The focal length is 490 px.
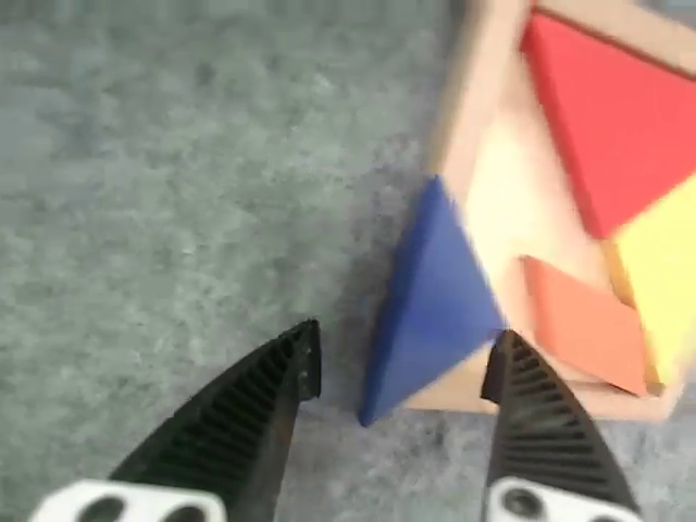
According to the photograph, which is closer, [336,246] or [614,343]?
[336,246]

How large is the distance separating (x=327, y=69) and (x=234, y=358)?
79 mm

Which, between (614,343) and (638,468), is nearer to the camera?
(614,343)

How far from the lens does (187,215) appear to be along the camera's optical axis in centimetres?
12.0

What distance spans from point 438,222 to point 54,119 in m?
0.09

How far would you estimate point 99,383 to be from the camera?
0.12 metres

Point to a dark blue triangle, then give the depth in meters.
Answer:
(430,295), 0.137 meters

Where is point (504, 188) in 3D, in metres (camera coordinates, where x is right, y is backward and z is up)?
(0.048, -0.145, 0.020)

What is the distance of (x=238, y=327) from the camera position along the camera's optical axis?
0.13 meters

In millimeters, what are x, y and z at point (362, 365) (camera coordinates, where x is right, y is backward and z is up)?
(6, -149, -34)

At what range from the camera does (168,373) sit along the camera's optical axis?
0.426ft

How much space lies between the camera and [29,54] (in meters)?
0.10

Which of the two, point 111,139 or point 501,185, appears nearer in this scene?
point 111,139

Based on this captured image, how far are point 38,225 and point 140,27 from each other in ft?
0.16

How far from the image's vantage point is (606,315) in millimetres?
163

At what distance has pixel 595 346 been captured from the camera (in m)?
0.16

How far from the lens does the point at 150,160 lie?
0.11 meters

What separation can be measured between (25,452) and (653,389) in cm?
20.3
